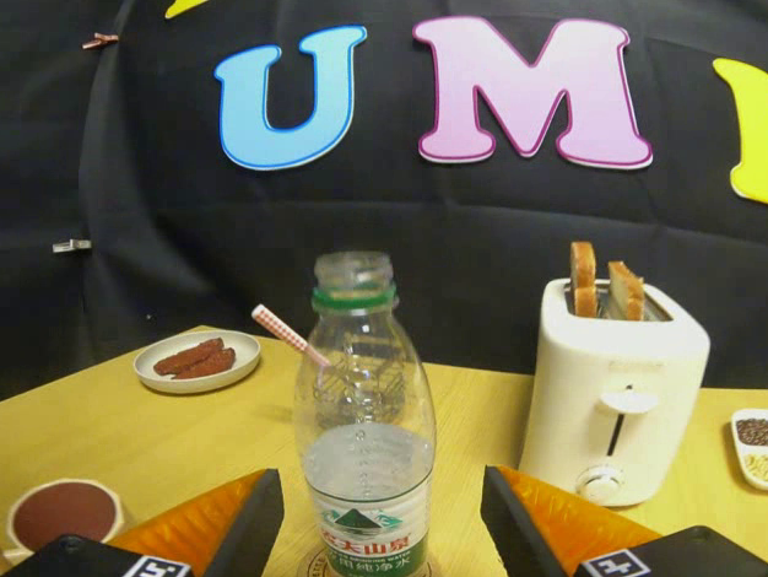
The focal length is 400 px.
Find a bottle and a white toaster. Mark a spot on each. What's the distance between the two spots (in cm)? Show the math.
Bottle: pixel (367, 432), depth ≈ 12.7 cm
White toaster: pixel (615, 395), depth ≈ 20.4 cm
Gap across the image ≈ 14.1 cm
Depth gap = 20.4 − 12.7 = 7.7 cm
Total distance = √(gap across the image² + depth gap²) = √(14.1² + 7.7²) = 16.1 cm
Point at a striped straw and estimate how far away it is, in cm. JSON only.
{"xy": [287, 335], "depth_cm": 32.2}
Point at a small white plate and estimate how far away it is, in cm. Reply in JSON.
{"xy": [161, 381], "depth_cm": 46.2}
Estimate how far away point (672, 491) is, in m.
0.238
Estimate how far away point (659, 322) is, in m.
0.226
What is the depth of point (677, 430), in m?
0.199
